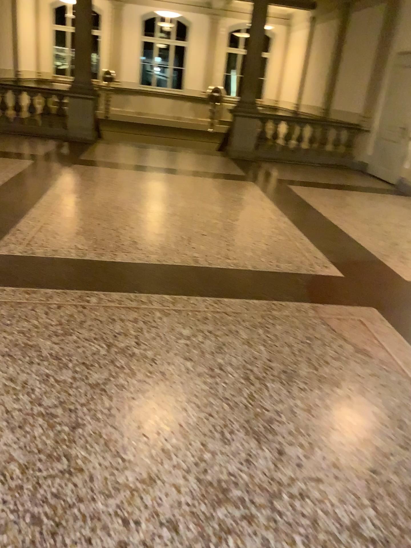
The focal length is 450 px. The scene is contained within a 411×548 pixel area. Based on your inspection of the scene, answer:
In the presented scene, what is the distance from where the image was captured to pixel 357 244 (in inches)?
179

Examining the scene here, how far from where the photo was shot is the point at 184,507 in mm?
1528

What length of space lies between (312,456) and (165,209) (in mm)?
3474

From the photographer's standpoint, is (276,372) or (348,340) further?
(348,340)

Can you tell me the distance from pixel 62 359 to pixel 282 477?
1170 millimetres

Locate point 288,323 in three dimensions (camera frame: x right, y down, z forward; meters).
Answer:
(0.53, 0.35, 2.86)

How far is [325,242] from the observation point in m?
4.57

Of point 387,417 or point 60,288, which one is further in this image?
point 60,288

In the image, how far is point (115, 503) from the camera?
59.7 inches

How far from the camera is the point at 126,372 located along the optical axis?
2180 millimetres

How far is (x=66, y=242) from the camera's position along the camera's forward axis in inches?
149

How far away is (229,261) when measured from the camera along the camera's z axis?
12.0 feet

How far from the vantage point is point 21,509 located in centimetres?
146

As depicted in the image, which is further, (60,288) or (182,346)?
(60,288)

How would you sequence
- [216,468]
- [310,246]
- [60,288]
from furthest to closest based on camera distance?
[310,246] → [60,288] → [216,468]

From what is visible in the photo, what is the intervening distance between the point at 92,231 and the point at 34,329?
172 centimetres

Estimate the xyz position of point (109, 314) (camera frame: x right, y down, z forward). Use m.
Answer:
(-0.57, 0.28, 2.71)

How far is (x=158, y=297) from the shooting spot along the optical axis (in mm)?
3008

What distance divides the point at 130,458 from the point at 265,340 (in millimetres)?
1158

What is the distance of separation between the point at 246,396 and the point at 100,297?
48.6 inches

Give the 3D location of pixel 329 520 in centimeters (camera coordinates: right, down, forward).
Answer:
(43, 86, 156)

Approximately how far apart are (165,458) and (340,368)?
1157 mm

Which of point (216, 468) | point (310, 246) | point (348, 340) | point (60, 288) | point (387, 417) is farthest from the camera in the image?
point (310, 246)
